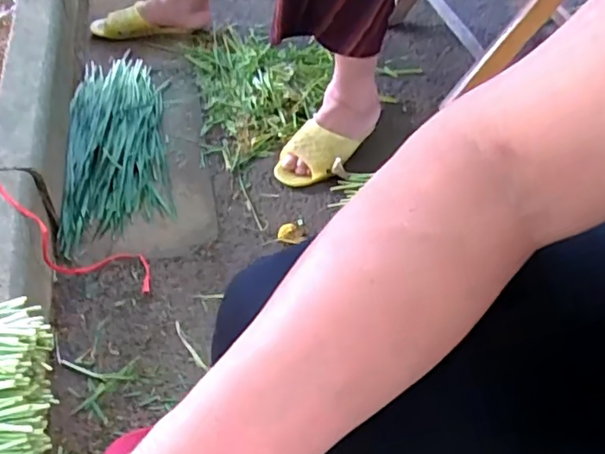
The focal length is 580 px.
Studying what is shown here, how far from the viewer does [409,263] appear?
0.796ft

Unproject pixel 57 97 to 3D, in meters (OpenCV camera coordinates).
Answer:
(-0.433, -0.229, 0.995)

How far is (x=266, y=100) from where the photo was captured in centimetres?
113.7

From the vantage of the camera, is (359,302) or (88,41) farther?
(88,41)

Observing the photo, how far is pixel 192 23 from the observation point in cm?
125.9

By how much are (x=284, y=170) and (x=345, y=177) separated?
10.6cm

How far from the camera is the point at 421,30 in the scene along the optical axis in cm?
130.6

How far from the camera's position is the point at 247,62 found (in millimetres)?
1190

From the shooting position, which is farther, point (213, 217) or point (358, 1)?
point (213, 217)

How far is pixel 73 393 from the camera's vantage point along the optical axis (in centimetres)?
74.5

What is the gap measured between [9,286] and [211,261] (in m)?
0.315

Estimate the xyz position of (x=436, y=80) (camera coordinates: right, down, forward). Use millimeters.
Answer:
(263, -291, 1234)

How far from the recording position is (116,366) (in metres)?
0.773

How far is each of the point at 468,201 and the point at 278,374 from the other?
4.33 inches

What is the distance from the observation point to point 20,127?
2.872 feet

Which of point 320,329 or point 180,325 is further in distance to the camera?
point 180,325

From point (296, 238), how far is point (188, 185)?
22.5cm

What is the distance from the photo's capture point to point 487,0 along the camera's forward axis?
4.458 feet

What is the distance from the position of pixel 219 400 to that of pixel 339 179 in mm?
832

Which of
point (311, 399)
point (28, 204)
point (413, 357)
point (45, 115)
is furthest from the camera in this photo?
point (45, 115)

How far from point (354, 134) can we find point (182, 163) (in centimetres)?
31.5

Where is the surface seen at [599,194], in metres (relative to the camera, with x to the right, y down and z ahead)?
(0.124, -0.013, 0.264)

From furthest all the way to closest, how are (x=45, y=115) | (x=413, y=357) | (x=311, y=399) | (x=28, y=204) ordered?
(x=45, y=115)
(x=28, y=204)
(x=413, y=357)
(x=311, y=399)
